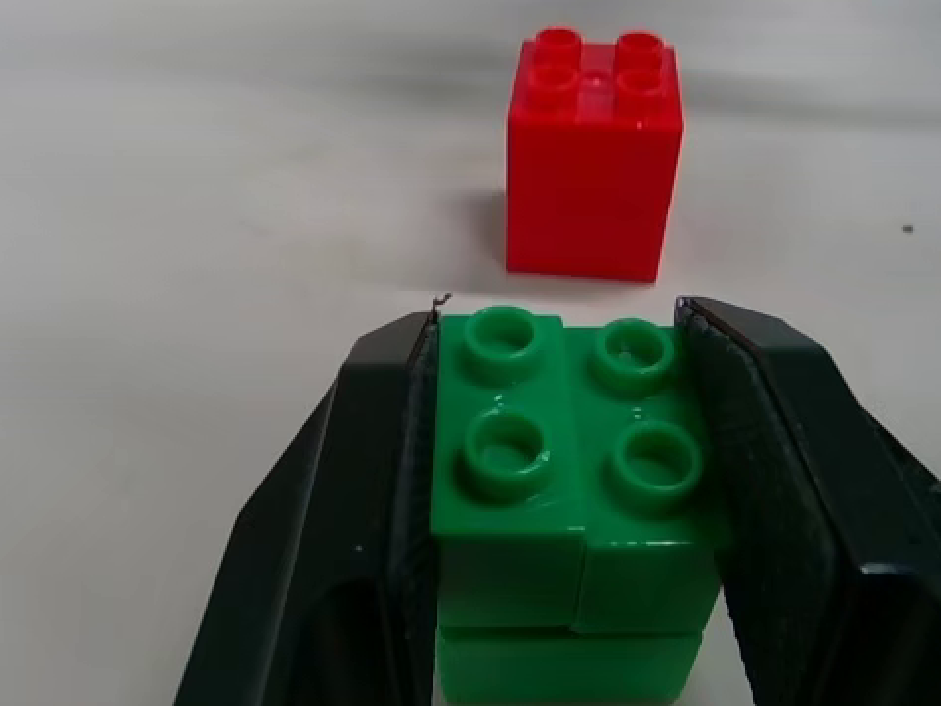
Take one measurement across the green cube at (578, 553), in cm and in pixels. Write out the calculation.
True size ≈ 4.3 cm
Edges: (577, 700), (581, 328)
Apparent size = √((581 - 577)² + (700 - 328)²) = 372 px
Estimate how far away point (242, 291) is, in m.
0.15
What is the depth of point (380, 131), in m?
0.19
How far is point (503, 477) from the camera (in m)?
0.07
